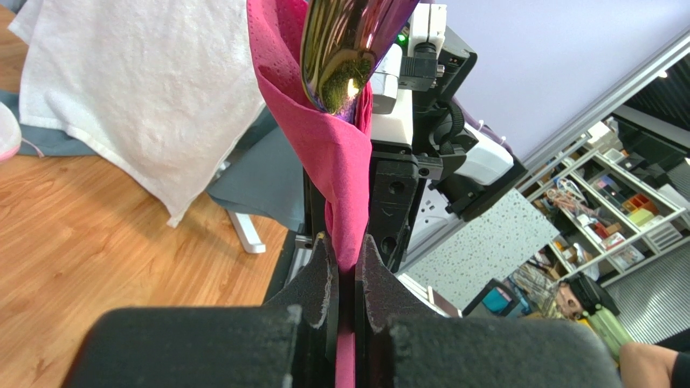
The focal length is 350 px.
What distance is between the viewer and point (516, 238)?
2577 millimetres

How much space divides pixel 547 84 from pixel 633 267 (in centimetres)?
431.2

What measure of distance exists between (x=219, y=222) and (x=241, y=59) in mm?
329

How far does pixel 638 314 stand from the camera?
3.527m

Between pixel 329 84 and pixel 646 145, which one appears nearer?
pixel 329 84

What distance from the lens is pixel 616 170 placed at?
424.9 centimetres

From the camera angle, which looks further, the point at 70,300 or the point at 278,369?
the point at 70,300

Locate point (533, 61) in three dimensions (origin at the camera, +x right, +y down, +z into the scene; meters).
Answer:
(0.384, -0.285, 0.724)

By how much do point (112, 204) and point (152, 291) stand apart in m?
0.159

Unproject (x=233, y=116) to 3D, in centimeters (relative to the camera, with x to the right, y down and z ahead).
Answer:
(-16.4, -11.4, 48.9)

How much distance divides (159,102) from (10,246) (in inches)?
9.96

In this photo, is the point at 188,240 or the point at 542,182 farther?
the point at 542,182

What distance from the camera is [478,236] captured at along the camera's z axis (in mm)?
2569

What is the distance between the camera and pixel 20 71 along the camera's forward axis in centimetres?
57.8

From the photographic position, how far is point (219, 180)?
0.583 meters

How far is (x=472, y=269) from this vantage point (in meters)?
2.680

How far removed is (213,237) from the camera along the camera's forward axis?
0.638 meters

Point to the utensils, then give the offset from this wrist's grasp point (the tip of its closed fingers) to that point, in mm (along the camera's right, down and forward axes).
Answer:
(345, 56), offset (-1, -61, -45)
